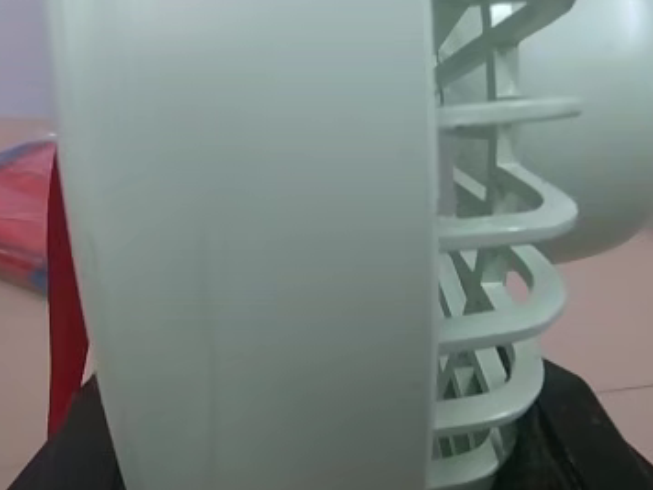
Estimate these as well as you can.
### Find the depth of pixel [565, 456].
About 6.6 centimeters.

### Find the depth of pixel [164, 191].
About 5.5 centimeters.

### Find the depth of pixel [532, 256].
About 7.9 centimeters.

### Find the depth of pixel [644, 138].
About 9.5 centimeters.

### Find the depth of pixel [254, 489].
About 5.8 centimeters.

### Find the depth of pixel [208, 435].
About 5.7 centimeters.

